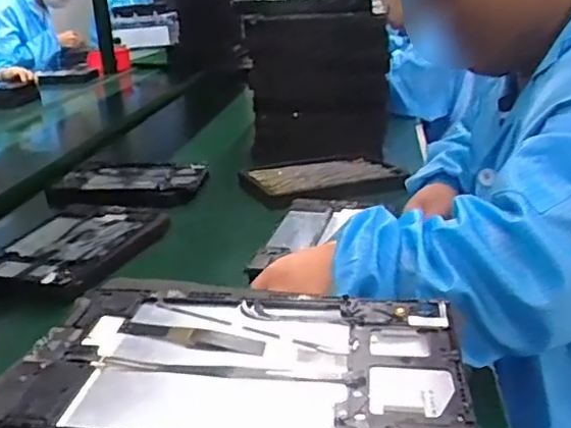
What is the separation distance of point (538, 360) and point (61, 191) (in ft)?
2.499

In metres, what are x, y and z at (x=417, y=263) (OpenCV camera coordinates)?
(0.104, 0.039, 0.495)

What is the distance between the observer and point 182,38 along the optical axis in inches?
109.74

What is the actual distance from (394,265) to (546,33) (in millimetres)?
276

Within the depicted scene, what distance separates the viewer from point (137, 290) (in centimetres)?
42.0

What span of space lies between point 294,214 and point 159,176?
0.314 meters

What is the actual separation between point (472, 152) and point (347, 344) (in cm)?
50.3

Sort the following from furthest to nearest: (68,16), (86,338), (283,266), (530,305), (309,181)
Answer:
1. (68,16)
2. (309,181)
3. (283,266)
4. (530,305)
5. (86,338)

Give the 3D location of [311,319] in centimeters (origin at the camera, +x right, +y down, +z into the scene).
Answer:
(1.6, 6.6, 38.6)

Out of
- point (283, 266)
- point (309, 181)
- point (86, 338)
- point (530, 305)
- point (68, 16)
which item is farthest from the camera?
point (68, 16)

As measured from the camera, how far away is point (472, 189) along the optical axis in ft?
2.421

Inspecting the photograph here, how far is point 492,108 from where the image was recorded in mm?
725

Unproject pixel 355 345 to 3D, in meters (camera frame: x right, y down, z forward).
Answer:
(0.039, 0.074, 0.349)

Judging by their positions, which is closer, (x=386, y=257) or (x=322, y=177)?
(x=386, y=257)

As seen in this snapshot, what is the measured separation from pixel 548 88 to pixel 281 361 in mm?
363

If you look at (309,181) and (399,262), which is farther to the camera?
(309,181)

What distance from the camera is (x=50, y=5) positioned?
99.47 inches

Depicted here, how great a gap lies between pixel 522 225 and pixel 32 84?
67.31 inches

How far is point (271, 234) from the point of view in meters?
0.793

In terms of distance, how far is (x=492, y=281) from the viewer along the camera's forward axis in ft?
1.567

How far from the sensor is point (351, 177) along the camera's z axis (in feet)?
3.320

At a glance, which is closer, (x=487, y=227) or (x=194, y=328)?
(x=194, y=328)

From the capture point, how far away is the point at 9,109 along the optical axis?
1821 mm
